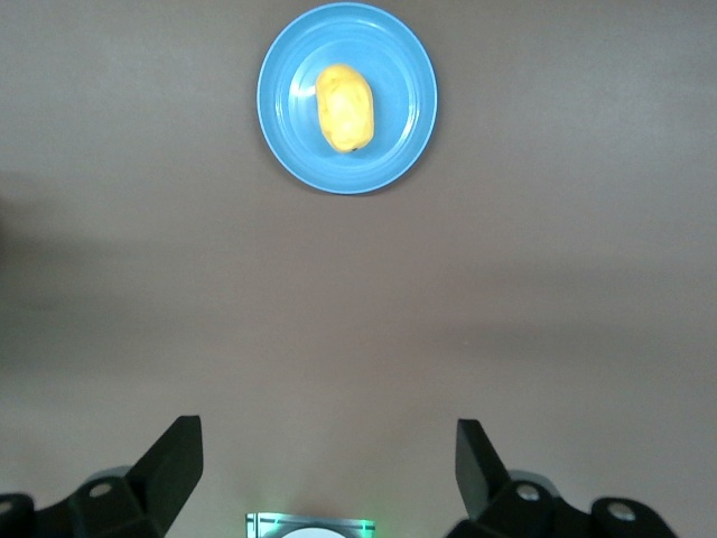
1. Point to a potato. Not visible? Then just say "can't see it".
(345,108)
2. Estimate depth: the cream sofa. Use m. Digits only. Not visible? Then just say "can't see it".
can't see it
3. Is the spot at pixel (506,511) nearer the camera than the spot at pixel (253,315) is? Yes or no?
Yes
